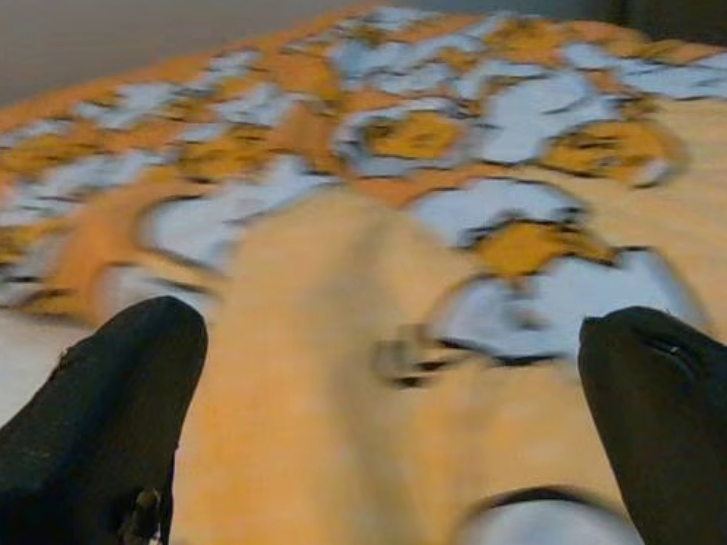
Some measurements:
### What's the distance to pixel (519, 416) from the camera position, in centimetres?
26 cm

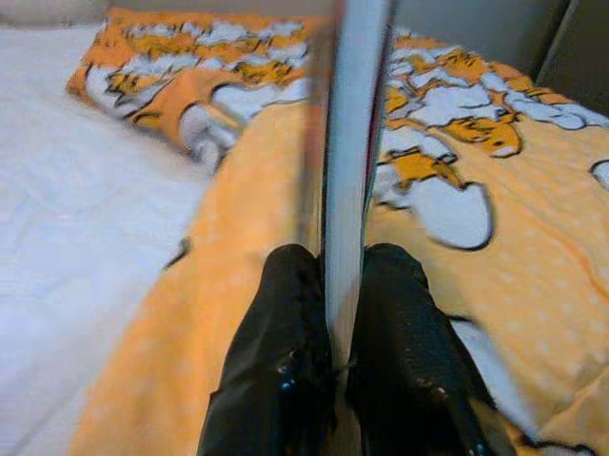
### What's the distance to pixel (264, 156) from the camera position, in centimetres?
34 cm

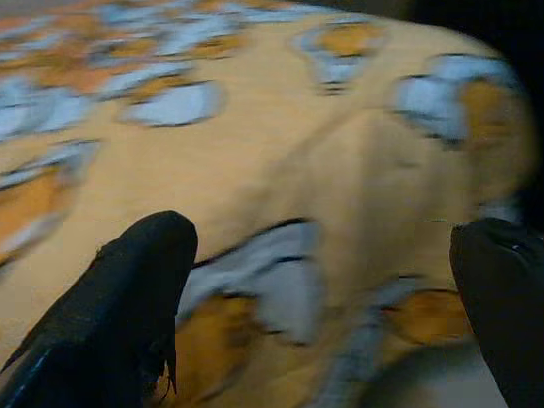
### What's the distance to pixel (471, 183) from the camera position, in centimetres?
58 cm

